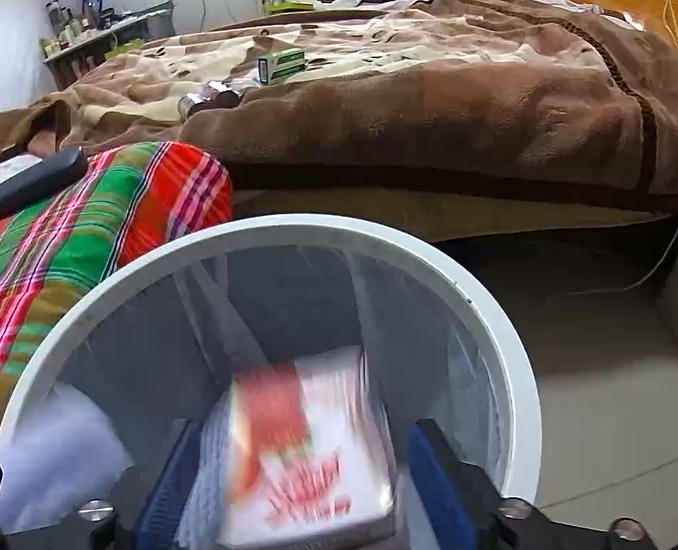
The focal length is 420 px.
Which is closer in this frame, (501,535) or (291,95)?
(501,535)

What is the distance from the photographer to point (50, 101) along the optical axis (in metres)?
0.793

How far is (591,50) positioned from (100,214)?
88.1 centimetres

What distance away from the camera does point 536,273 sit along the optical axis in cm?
88.7

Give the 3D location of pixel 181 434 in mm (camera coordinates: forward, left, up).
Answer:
(97, 40, -41)

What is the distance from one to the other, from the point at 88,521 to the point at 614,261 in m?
1.117

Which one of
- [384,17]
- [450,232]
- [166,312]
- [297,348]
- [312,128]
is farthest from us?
[384,17]

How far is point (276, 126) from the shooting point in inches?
21.48

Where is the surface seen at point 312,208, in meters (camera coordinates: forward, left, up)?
(0.587, 0.036, 0.095)

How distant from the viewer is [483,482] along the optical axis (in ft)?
0.272

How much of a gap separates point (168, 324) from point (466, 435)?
0.181 meters

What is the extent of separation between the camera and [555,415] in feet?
2.077

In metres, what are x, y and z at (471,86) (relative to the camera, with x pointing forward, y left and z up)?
(0.547, -0.196, 0.279)

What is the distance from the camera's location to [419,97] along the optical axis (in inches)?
21.18

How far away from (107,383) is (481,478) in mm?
209

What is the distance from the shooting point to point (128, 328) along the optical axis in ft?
0.725

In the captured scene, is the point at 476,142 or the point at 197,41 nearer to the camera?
the point at 476,142

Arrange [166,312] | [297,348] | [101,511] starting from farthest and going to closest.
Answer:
[297,348]
[166,312]
[101,511]

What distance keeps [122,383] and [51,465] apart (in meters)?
0.086

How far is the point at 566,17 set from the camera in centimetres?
77.3

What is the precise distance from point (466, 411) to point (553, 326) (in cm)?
71.8

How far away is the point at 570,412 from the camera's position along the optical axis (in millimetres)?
629

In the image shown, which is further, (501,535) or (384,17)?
(384,17)
